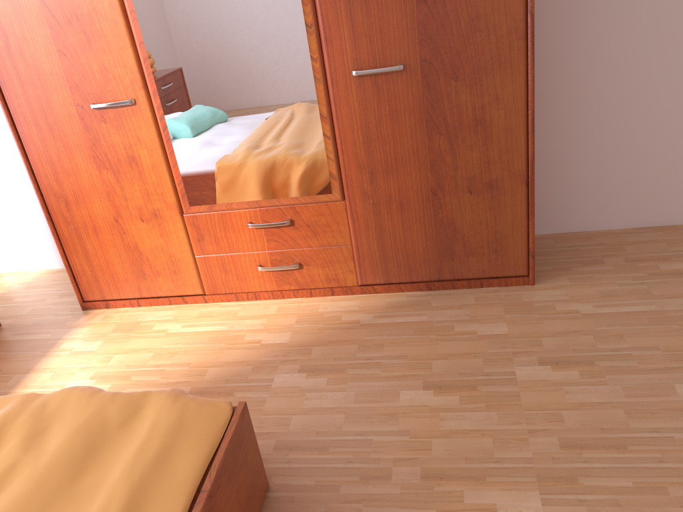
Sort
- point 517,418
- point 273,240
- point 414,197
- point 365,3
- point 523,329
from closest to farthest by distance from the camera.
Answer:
point 517,418
point 365,3
point 523,329
point 414,197
point 273,240

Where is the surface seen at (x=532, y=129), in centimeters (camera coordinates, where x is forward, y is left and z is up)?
(208, -67, 45)

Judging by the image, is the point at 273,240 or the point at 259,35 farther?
the point at 273,240

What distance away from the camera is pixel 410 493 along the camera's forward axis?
5.05ft

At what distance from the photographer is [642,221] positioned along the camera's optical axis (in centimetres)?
266

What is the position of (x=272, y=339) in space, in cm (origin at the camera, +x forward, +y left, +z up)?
(229, 27, -32)

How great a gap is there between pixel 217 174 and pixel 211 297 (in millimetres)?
584

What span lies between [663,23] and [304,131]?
1.45 meters

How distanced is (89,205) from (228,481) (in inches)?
61.3

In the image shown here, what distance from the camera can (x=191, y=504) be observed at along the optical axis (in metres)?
1.25

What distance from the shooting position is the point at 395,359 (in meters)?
2.06

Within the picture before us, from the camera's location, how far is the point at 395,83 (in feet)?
6.83

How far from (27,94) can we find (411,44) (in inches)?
58.5

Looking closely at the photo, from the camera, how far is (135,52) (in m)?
2.16

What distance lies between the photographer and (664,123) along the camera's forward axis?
246 centimetres

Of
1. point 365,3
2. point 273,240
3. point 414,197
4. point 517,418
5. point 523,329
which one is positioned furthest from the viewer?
point 273,240

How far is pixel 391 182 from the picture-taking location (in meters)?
2.25

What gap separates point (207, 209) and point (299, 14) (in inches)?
33.4

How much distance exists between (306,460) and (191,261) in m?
1.15

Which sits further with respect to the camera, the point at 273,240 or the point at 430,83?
the point at 273,240

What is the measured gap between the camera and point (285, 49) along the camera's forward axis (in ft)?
6.81

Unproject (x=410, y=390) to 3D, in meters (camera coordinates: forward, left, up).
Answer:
(1.90, -0.22, -0.43)

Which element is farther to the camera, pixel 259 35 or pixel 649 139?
pixel 649 139
